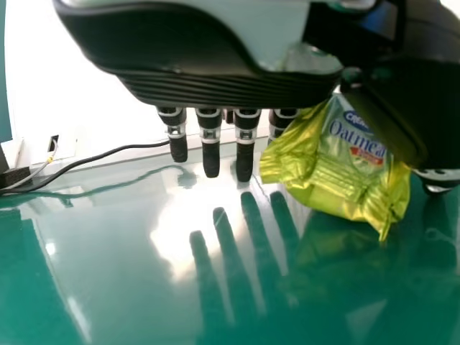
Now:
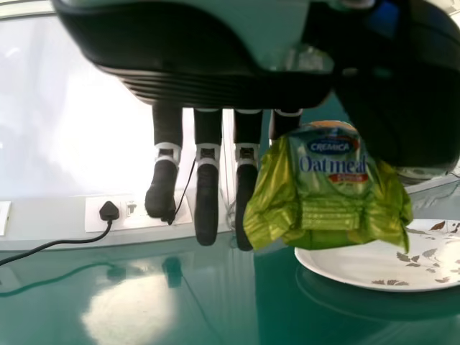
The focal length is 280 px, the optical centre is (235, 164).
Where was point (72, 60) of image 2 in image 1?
out of view
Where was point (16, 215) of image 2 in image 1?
[84, 136]
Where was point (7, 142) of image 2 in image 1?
[67, 72]
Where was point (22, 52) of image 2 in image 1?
out of view
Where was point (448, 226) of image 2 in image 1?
out of view
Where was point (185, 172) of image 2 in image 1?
hidden
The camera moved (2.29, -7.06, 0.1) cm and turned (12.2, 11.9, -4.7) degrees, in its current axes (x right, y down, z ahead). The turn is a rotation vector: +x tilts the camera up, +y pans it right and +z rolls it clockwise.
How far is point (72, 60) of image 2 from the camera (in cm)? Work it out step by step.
Same point in image 1: out of view, so can't triangulate
Depth by eye ≈ 48.5 cm
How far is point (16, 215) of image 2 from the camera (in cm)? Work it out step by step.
Same point in image 1: (84, 136)
Lens distortion: too large to triangulate
Depth by eye ≈ 36.3 cm
